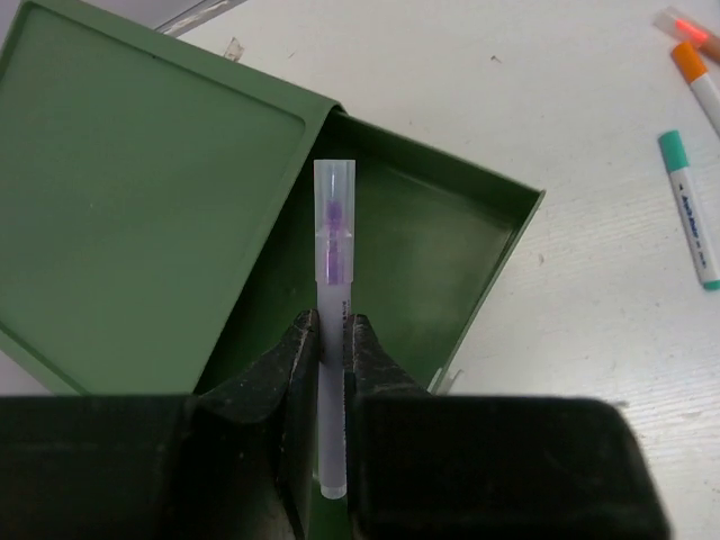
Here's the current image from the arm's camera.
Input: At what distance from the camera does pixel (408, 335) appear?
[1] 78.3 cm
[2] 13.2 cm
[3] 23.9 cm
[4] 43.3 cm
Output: [3]
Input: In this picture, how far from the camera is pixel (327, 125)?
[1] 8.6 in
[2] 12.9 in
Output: [1]
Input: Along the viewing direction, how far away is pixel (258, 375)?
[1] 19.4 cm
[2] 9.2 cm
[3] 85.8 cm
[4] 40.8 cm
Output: [2]
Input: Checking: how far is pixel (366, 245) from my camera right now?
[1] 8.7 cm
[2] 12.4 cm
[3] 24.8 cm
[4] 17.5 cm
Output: [3]
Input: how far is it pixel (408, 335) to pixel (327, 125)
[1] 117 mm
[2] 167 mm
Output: [1]
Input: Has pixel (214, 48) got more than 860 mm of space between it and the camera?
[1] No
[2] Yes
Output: [1]
